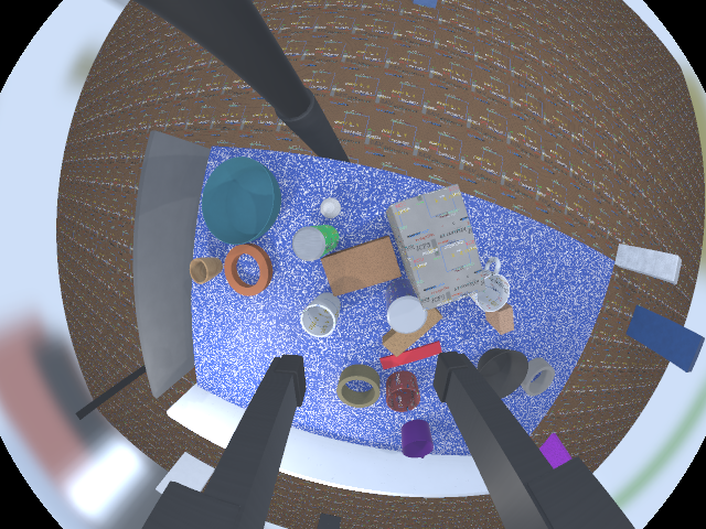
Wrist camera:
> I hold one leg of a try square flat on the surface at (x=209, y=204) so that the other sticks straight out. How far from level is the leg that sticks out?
Approximately 6 degrees.
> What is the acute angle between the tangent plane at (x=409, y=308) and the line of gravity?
Approximately 90 degrees.
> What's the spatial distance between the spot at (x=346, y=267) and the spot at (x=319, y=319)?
Approximately 133 mm.
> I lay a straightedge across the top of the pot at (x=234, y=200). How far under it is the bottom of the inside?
Approximately 68 mm.
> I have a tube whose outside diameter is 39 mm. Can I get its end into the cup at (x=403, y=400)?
Yes.
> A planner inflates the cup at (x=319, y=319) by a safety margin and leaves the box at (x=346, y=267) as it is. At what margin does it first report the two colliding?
Approximately 11 mm.
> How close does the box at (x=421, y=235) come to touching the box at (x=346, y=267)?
Approximately 10 mm.
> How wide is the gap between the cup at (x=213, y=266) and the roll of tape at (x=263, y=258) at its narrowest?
Approximately 17 mm.
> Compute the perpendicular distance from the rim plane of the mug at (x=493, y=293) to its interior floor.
Approximately 74 mm.
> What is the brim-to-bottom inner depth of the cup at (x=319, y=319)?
Approximately 87 mm.
